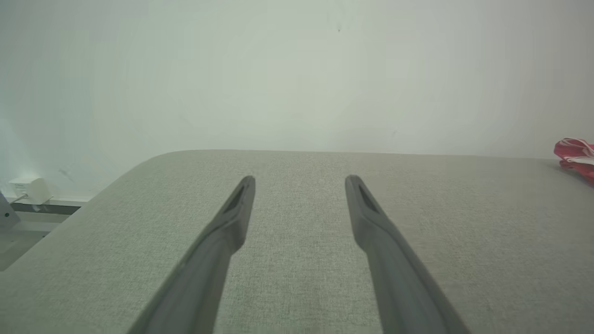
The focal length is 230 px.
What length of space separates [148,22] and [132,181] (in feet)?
1.320

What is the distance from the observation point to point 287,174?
1.229ft

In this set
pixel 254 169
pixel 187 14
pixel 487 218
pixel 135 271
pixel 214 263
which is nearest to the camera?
pixel 214 263

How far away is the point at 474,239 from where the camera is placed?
252 mm

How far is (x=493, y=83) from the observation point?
0.566m

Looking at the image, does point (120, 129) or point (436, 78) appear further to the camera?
point (120, 129)

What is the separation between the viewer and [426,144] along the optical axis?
64.4cm

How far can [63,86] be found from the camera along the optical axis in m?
0.574

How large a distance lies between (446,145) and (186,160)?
26.91 inches

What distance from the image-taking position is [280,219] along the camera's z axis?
27.8 centimetres

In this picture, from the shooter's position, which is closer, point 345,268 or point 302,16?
point 345,268

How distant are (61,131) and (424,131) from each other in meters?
1.063

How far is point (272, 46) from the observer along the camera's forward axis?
536 mm

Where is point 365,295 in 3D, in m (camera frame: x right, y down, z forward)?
(0.061, 0.107, 0.201)

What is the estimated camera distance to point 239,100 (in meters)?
0.594

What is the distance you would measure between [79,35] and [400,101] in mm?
832

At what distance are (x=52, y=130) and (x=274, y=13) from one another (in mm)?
732

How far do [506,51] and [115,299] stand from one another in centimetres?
87.1

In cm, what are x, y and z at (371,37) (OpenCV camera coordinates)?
(17.4, -33.1, 52.5)

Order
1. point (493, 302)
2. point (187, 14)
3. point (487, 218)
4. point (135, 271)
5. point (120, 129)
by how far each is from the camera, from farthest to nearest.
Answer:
point (120, 129) > point (187, 14) > point (487, 218) > point (135, 271) > point (493, 302)

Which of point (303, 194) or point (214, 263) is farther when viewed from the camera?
point (303, 194)

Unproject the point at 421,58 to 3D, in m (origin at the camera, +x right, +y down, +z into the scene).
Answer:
(0.302, -0.292, 0.544)

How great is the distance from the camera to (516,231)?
0.860 ft
